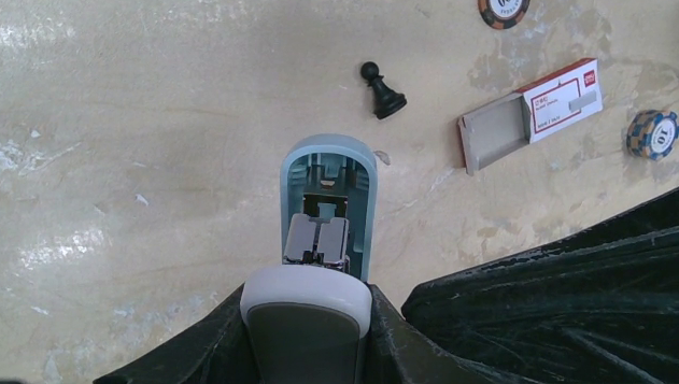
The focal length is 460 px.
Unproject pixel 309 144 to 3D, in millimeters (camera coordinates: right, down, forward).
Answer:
(-9, -13, 133)

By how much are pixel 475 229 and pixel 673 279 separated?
0.865 ft

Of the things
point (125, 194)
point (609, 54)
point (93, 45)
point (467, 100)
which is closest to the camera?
point (93, 45)

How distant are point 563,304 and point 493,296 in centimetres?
1.4

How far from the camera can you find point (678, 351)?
91 millimetres

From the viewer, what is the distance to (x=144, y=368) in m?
0.077

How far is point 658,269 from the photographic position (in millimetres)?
89

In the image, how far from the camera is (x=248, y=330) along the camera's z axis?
10.6cm

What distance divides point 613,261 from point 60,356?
11.11 inches

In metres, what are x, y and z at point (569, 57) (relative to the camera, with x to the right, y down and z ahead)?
(0.165, -0.096, 0.336)

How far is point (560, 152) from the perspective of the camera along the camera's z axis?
357 mm

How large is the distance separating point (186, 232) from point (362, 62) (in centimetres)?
14.3

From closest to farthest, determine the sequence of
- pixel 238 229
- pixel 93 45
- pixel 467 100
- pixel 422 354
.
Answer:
1. pixel 422 354
2. pixel 93 45
3. pixel 238 229
4. pixel 467 100

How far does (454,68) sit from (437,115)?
0.032 m

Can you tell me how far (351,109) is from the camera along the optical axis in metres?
0.283

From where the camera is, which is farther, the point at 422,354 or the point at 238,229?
the point at 238,229

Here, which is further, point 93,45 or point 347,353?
point 93,45

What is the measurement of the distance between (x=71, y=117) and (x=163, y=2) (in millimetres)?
73

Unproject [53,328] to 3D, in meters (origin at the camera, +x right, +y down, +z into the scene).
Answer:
(-0.160, 0.076, 0.252)

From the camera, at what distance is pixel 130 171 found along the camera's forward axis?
0.805 ft

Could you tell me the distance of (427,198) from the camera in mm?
322

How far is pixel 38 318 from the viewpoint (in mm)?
248
